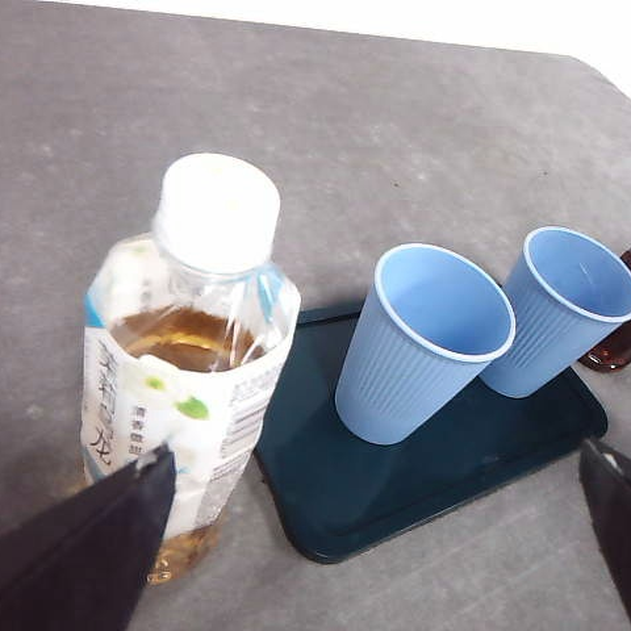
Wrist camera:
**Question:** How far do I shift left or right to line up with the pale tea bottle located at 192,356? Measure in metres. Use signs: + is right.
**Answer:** -0.055

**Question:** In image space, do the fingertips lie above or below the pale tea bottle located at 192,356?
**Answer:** below

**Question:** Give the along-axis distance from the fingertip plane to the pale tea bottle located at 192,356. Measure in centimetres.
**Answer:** 5.1

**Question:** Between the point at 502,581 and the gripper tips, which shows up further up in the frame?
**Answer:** the gripper tips

